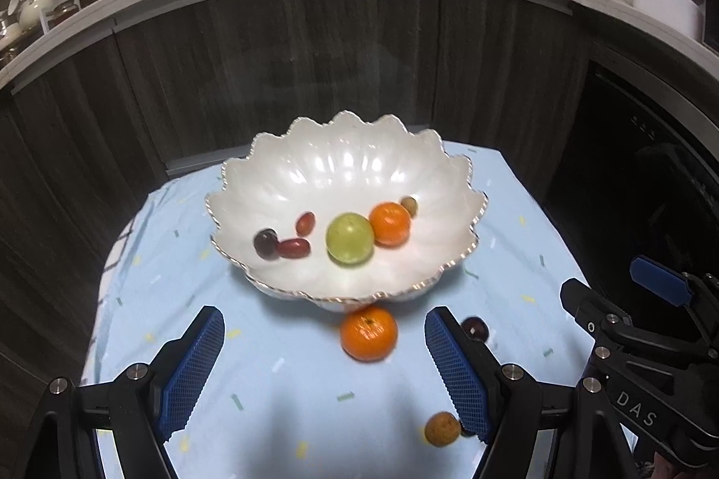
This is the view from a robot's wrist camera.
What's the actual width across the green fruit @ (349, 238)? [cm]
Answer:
About 4.8 centimetres
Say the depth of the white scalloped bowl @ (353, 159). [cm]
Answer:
About 40.5 centimetres
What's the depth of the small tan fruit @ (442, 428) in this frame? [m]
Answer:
About 0.178 metres
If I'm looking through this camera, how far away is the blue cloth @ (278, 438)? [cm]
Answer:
About 20.0 centimetres
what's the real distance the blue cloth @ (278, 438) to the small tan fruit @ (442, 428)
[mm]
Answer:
About 126 millimetres
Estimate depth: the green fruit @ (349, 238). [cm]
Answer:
About 28.7 centimetres
